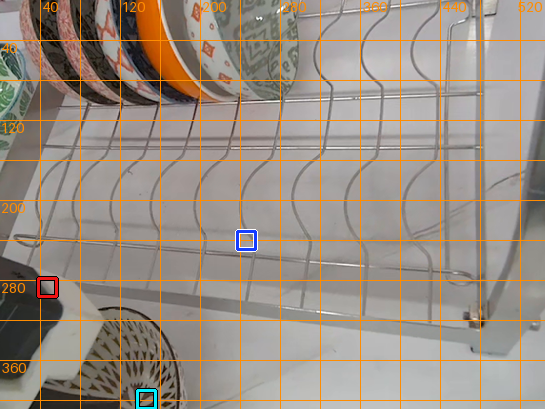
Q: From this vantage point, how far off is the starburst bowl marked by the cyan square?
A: Looks like 9.8 inches.
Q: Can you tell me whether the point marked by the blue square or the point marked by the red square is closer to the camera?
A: The closer one is the point marked by the red square.
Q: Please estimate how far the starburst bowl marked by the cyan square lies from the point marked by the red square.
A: Close to 4.7 inches.
